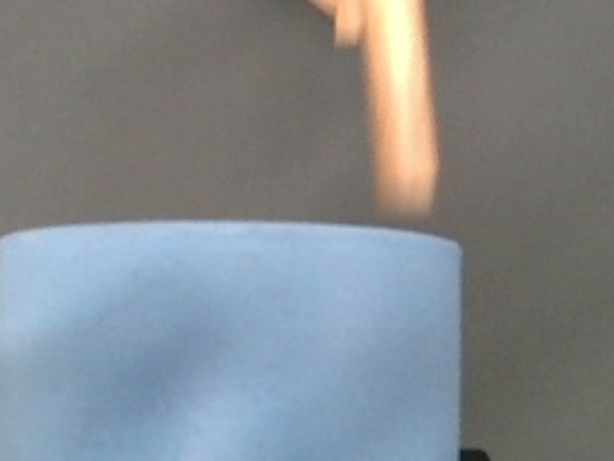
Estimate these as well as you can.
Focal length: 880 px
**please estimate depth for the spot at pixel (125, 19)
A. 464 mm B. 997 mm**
A

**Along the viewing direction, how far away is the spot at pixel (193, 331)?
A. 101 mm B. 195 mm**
A

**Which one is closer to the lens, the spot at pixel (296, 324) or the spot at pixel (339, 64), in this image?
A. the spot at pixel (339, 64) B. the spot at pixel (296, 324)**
B

